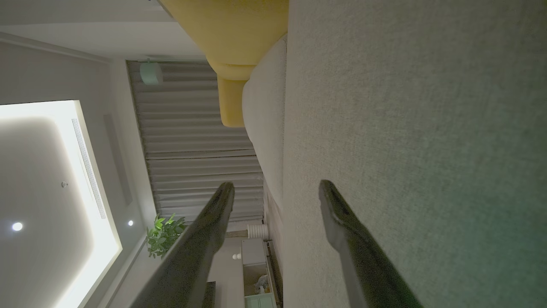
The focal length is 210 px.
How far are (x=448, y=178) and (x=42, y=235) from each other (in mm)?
3129

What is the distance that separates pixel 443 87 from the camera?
0.09m

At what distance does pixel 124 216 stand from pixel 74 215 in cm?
101.4

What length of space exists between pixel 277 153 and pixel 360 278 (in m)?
0.58

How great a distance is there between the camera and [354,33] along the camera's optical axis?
0.493 feet

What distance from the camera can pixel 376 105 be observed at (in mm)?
133

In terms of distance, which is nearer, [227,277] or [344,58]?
[344,58]

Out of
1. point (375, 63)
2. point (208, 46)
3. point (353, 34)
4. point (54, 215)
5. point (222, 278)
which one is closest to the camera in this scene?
point (375, 63)

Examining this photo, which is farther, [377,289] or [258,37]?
[258,37]

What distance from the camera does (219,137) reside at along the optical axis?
12.160 ft

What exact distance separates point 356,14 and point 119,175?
4.06 m

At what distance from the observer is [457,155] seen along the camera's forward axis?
9.1 centimetres

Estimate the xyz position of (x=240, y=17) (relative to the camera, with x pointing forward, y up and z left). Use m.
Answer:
(0.518, 0.384, 0.083)

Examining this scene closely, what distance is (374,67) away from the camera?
0.13 m

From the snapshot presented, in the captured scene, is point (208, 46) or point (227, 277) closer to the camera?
point (208, 46)

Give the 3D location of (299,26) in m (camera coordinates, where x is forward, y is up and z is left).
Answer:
(0.271, 0.188, -0.034)

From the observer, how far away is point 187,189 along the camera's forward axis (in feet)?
12.86

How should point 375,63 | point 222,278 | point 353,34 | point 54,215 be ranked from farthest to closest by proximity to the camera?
1. point 222,278
2. point 54,215
3. point 353,34
4. point 375,63

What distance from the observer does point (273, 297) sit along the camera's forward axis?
234.1 cm

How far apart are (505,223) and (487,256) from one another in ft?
0.05

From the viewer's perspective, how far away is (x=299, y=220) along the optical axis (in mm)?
298

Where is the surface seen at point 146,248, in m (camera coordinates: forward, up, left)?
(3.632, -1.359, 2.232)

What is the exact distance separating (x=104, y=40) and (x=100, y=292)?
9.947 feet
